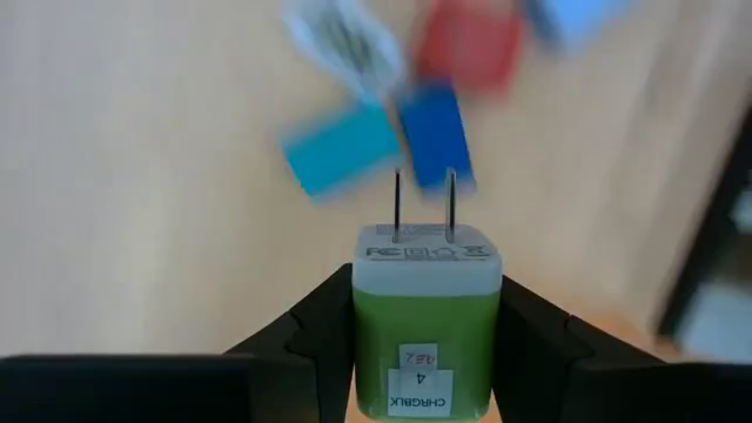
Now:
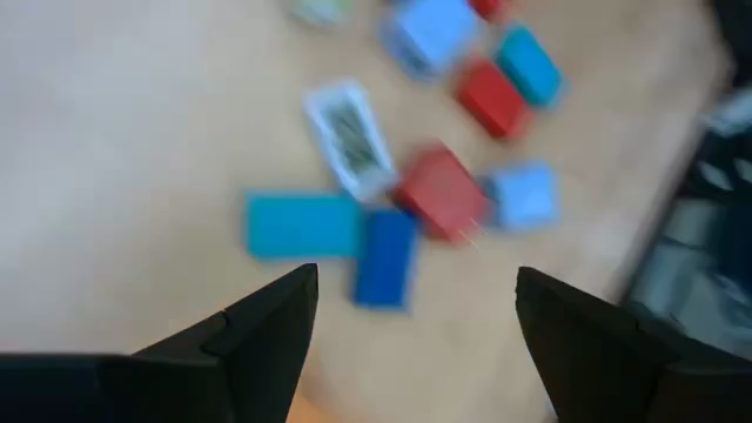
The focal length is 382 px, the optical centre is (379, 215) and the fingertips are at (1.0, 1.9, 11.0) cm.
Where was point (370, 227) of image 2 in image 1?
[403, 117]
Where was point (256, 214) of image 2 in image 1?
[297, 158]
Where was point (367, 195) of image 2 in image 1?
[387, 87]
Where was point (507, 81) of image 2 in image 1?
out of view
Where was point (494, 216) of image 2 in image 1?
[540, 32]
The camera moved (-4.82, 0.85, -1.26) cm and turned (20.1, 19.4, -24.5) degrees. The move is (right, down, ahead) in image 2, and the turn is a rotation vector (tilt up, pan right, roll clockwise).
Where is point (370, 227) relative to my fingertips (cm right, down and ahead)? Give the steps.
In image 1: (403, 117)
Lens distortion: small
With the camera's turn undone = (403, 117) rotated by (-20.1, -19.4, 24.5) degrees = (285, 240)
Disparity in x = 285 - 370 = -85 px
Pixels from centre = 285 - 379 = -94 px
Depth = (focal length * move right - pixels from centre * move ahead) / disparity = (382 * (-4.82) - (-94) * (-1.26)) / (-85) = (-1841.24 - 118.44) / (-85) = -1959.68 / (-85) = 23.1 cm
Right of the camera = (x - centre x) * depth / focal length = (370 - 379) * 23.1 / 382 = -0.5 cm
Down from the camera = (y - centre y) * depth / focal length = (227 - 215) * 23.1 / 382 = 0.7 cm
Offset = (right, down, depth) - fingertips = (-0.5, 0.7, 23.1) - (1.0, 1.9, 11.0) = (-1.5, -1.2, 12.1) cm
Between the fingers? no
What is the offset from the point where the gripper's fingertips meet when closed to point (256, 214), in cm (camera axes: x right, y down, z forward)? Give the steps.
In image 1: (297, 158)
Lens distortion: small
With the camera's turn undone = (297, 158) rotated by (-20.1, -19.4, 24.5) degrees = (156, 229)
Disparity in x = 156 - 256 = -100 px
Pixels from centre = 156 - 379 = -223 px
Depth = (focal length * move right - pixels from centre * move ahead) / disparity = (382 * (-4.82) - (-223) * (-1.26)) / (-100) = (-1841.24 - 280.98) / (-100) = -2122.22 / (-100) = 21.2 cm
Right of the camera = (x - centre x) * depth / focal length = (256 - 379) * 21.2 / 382 = -6.8 cm
Down from the camera = (y - centre y) * depth / focal length = (214 - 215) * 21.2 / 382 = -0.1 cm
Offset = (right, down, depth) - fingertips = (-6.8, -0.1, 21.2) - (1.0, 1.9, 11.0) = (-7.8, -2.0, 10.2) cm
Between the fingers? no
